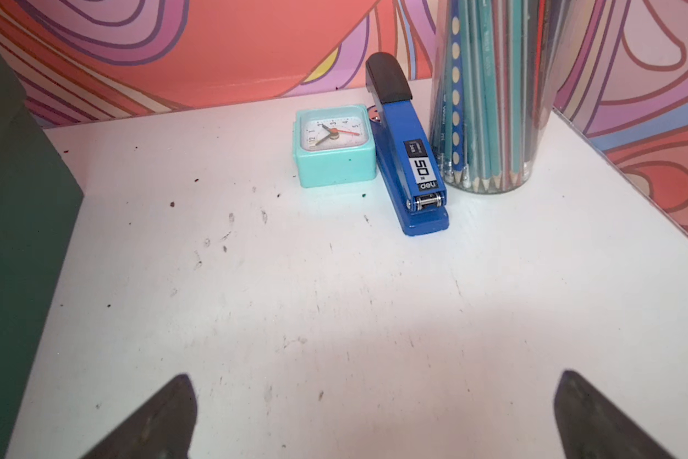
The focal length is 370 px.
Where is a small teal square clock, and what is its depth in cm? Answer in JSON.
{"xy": [335, 156], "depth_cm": 28.3}
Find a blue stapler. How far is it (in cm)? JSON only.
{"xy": [408, 167], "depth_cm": 25.5}
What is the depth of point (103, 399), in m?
0.180
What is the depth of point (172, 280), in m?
0.230
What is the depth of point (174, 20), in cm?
36.7
